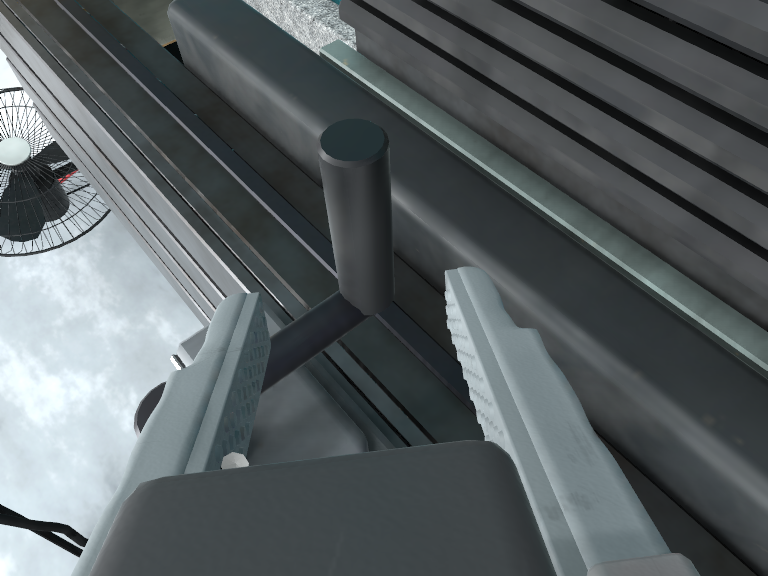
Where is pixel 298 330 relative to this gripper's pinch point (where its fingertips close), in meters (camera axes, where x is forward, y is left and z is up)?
(0.064, 0.025, -0.010)

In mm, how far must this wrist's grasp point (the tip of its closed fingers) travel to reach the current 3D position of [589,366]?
150

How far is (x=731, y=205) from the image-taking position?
23.8 cm

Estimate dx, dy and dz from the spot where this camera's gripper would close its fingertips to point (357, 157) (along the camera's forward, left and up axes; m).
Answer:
(0.013, 0.000, 0.044)

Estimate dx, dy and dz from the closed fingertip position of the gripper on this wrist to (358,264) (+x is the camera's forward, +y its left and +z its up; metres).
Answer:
(0.049, 0.001, 0.014)

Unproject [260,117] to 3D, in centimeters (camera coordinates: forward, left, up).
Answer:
(42.6, 8.5, 11.7)

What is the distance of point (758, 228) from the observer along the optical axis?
233 millimetres

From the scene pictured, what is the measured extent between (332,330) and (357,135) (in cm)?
8.0

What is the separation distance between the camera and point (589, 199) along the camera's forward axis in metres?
0.320

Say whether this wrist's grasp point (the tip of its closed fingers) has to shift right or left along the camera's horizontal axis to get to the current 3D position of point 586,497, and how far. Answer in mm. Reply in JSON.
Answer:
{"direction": "right", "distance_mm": 35}

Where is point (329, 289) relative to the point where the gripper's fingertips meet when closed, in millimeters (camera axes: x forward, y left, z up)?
(184, 23, 5)

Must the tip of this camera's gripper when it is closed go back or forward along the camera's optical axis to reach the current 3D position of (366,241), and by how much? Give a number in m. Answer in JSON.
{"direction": "forward", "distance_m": 0.039}

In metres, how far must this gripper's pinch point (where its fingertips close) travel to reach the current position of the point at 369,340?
0.164

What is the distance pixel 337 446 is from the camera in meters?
0.255

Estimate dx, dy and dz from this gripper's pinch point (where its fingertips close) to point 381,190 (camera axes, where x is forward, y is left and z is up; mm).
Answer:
(25, -7, 36)

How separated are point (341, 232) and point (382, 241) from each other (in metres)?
0.015

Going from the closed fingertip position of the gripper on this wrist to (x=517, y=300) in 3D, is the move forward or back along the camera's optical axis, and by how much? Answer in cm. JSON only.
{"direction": "forward", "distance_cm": 12.7}

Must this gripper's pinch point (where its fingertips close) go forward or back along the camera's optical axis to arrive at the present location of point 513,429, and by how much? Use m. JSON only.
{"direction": "back", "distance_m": 0.067}

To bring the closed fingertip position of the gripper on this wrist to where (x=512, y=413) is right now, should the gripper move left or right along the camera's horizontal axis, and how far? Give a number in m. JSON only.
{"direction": "right", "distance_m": 0.029}

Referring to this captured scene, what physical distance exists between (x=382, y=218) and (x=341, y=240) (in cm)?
1.7
